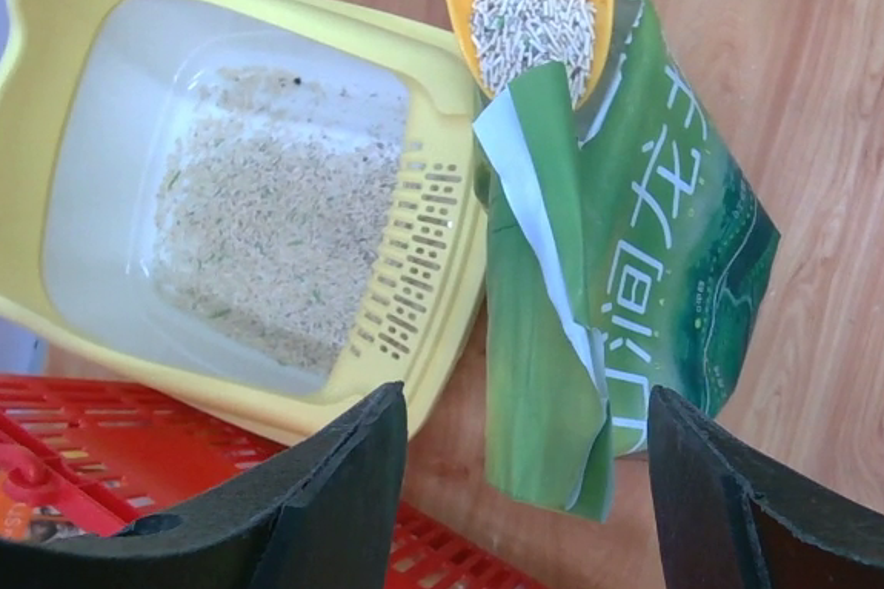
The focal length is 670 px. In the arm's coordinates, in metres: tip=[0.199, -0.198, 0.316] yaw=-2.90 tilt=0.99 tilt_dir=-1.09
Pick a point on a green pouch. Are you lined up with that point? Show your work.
Green pouch: at (652, 254)
Going straight down, the gripper lands at: (551, 395)
Gap right in the image: about 0.007 m
Gap up in the image: about 0.052 m
Image right, in the arm's axes = (cos(yaw), sin(yaw)) = (cos(-2.90), sin(-2.90)) = (-0.971, -0.239)
Image up, in the arm's axes = (-sin(yaw), cos(yaw)) = (0.239, -0.971)
Move = gap right * image right + gap up * image up = 0.007 * (-0.971, -0.239) + 0.052 * (0.239, -0.971) = (0.006, -0.052) m
Target = tip + move = (0.199, -0.198) + (0.006, -0.052) = (0.205, -0.250) m
Distance to move = sqrt(0.006^2 + (-0.052)^2) = 0.052 m
Lined up (within 0.02 m)? 0.052 >= 0.02, so no
